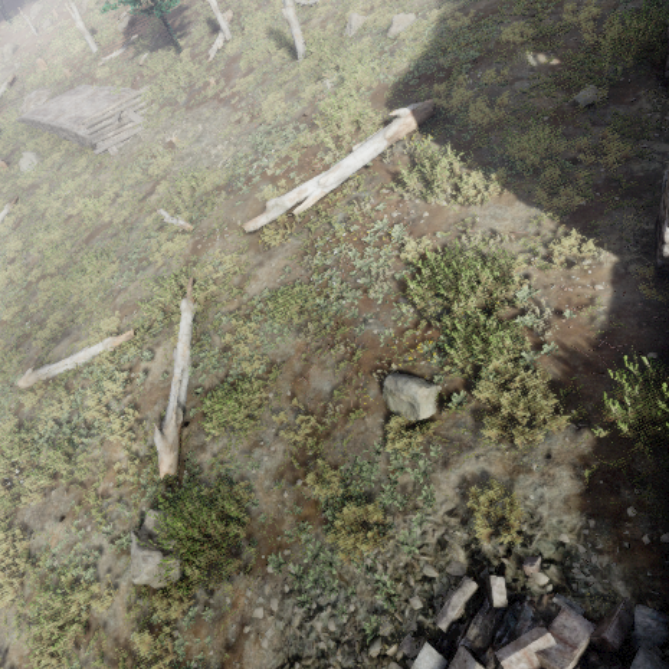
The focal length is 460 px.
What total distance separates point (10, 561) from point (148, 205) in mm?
11535

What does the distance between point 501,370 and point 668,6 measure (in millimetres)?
9873

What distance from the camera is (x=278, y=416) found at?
29.5 ft

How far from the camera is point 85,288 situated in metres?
13.9

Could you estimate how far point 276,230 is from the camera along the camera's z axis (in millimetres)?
11544

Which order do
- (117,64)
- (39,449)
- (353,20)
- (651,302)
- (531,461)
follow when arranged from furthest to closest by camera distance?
(117,64)
(353,20)
(39,449)
(651,302)
(531,461)

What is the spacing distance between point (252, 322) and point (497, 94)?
7966 mm

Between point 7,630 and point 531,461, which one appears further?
point 7,630

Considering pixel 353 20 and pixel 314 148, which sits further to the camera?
pixel 353 20

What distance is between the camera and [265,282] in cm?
1088

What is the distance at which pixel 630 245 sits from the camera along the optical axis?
27.3ft

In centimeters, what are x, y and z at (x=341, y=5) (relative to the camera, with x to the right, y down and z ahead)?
(24, -1334, 1798)

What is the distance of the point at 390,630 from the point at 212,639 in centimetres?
294

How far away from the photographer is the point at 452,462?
7.47m

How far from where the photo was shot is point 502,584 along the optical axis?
6016 millimetres

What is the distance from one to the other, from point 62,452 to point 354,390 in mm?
6907

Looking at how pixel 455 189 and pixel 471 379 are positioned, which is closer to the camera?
pixel 471 379

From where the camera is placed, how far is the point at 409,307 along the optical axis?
30.1 ft

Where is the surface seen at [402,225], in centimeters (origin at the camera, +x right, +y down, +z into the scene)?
(145, -243, 1019)

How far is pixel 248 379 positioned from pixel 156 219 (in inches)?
333

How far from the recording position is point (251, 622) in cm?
729

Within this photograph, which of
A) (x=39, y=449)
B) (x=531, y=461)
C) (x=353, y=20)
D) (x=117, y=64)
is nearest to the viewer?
(x=531, y=461)

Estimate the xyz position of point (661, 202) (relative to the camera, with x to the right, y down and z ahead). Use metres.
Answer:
(5.33, -2.21, 7.98)
